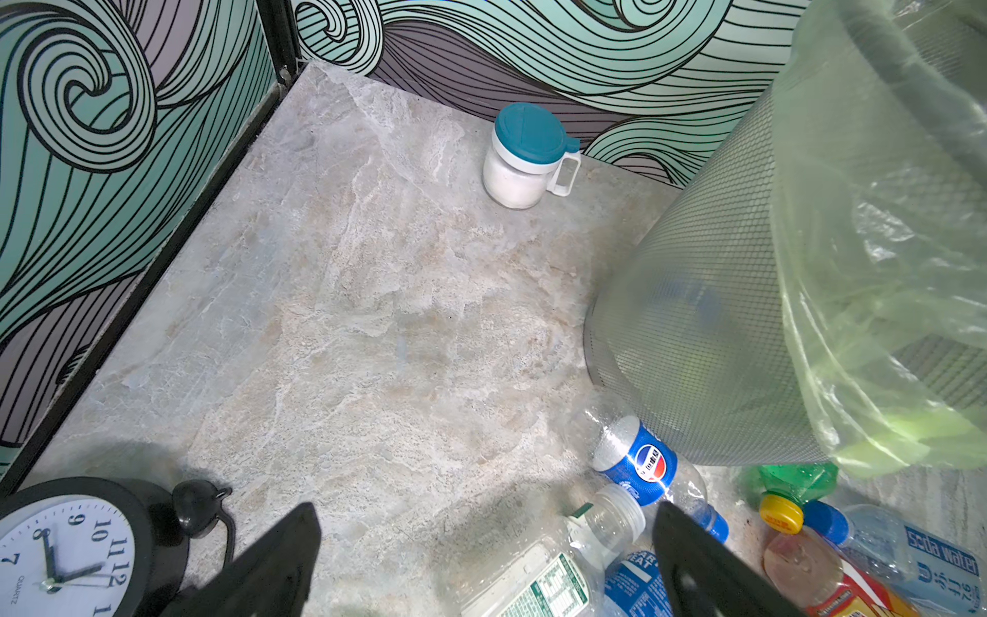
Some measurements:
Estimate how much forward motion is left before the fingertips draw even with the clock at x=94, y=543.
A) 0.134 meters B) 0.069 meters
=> B
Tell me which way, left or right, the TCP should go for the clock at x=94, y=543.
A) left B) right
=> A
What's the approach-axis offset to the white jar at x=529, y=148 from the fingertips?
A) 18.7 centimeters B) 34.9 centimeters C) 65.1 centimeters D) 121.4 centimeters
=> B
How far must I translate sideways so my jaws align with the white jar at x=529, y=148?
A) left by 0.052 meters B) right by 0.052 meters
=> B
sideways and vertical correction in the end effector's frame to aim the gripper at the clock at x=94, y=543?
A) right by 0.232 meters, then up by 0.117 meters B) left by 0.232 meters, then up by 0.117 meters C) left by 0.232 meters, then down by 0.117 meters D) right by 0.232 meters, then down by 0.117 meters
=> C
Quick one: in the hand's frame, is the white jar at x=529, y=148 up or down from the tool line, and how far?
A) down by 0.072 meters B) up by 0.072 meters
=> B
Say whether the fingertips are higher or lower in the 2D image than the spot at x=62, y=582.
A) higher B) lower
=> A
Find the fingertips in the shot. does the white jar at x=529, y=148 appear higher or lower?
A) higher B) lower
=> A
